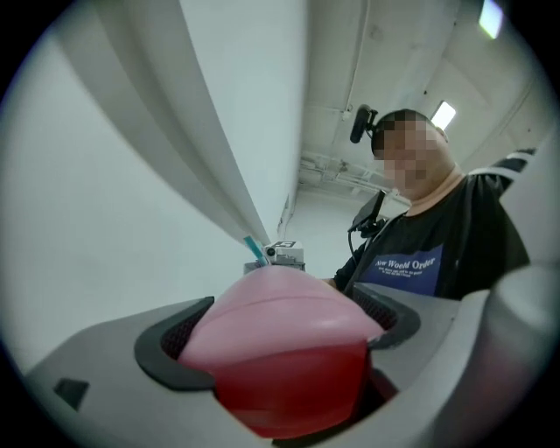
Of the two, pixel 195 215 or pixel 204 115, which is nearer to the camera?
pixel 204 115

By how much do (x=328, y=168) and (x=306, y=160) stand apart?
399mm

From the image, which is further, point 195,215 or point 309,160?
point 309,160

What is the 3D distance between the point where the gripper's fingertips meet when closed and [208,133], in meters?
0.40

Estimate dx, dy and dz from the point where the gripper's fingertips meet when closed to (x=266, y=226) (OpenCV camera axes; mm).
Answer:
(-126, -26, 890)

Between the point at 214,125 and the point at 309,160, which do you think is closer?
the point at 214,125

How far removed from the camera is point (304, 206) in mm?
2605

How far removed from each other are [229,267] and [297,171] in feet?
5.82

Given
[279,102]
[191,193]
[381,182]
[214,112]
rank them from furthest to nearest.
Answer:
[381,182] → [279,102] → [191,193] → [214,112]

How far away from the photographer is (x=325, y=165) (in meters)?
2.04

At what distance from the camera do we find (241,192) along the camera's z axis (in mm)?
554

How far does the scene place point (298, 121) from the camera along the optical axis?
1083 mm

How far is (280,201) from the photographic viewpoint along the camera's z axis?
1314 millimetres

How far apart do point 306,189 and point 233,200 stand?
2.27m

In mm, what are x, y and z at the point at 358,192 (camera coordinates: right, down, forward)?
(1572, -631, 2464)

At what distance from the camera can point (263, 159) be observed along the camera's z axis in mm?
582

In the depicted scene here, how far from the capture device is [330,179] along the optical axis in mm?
2341

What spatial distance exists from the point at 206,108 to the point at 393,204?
2.84m

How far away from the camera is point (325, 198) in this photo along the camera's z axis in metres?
2.65

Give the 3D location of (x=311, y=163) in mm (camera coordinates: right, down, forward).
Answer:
(493, -1009, 2098)

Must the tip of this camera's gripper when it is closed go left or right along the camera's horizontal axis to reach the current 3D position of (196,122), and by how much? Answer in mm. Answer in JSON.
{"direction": "left", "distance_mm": 227}

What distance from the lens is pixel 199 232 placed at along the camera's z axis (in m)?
0.52

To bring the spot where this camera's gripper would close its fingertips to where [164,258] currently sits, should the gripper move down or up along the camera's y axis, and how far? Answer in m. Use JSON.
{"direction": "down", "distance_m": 0.070}

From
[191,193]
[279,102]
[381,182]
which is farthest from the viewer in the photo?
[381,182]

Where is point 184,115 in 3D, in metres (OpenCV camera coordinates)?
(-0.252, -0.276, 0.238)

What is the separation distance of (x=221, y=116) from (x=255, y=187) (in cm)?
34.5

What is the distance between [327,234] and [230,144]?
7.628ft
